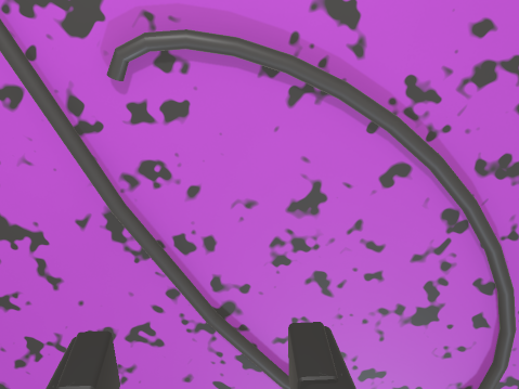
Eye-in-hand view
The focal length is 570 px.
Input: How does the arm need to move the fingertips, in the gripper frame, to reach the spot at pixel (267, 16)?
(1) right by 0.019 metres; down by 0.070 metres; forward by 0.078 metres
(2) right by 0.019 metres; up by 0.070 metres; forward by 0.078 metres
Output: 2
Input: Depth estimate for the spot at pixel (17, 98), please.
(1) 0.107 metres
(2) 0.339 metres
(3) 0.190 metres
Output: 3
Input: what's the side-to-side gap from the fingers to the spot at pixel (17, 98)
(1) right by 0.064 metres
(2) left by 0.064 metres
Output: 2
Input: Estimate the vertical offset, in the tool frame, from the end-effector axis to the spot at pixel (17, 98).
(1) down by 0.044 metres
(2) up by 0.044 metres
Output: 2
